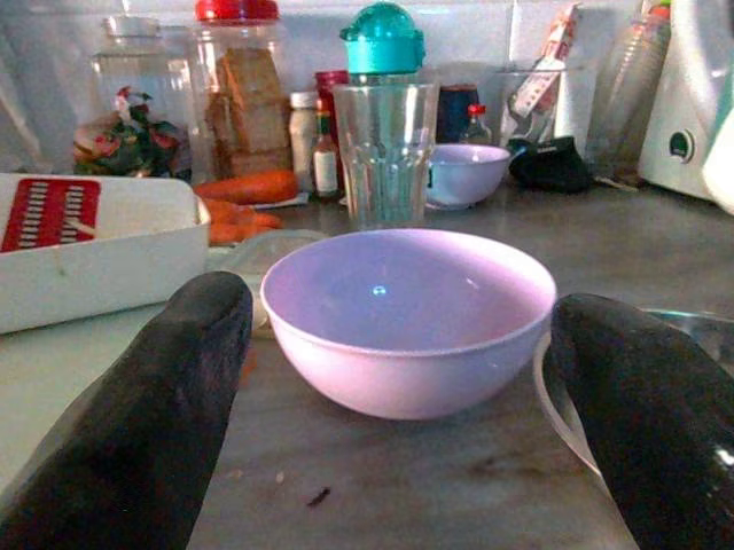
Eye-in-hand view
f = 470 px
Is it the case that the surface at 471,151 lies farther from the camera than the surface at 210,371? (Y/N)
Y.

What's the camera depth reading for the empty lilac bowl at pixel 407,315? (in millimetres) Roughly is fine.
Roughly 270 millimeters.

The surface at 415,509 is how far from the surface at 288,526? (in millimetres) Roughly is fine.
Roughly 51 millimeters.

